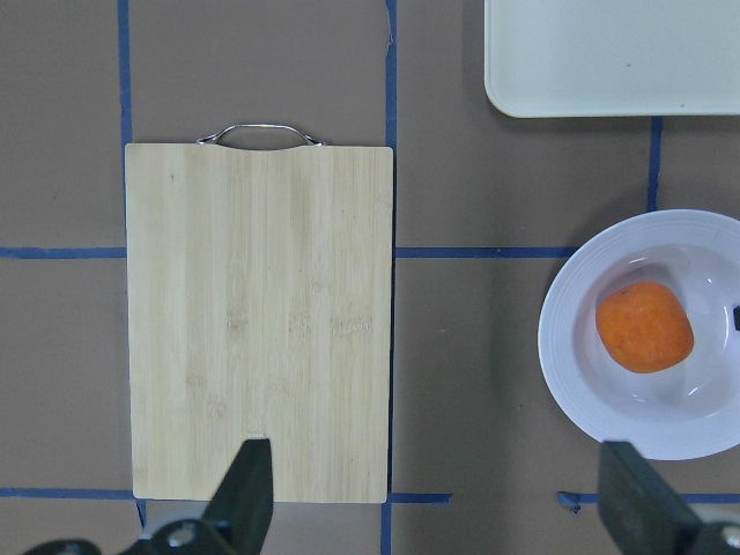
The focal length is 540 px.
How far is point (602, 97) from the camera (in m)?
0.482
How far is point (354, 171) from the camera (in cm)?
48.3
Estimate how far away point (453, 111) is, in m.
0.487
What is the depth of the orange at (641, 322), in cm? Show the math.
Actual size ≈ 7.5 cm
Endpoints: (624, 288), (664, 368)
Apparent size = √((664 − 624)² + (368 − 288)²) = 89 px
Distance from the camera = focal length × actual size / apparent size = 540 × 7.5 / 89 = 45.5 cm
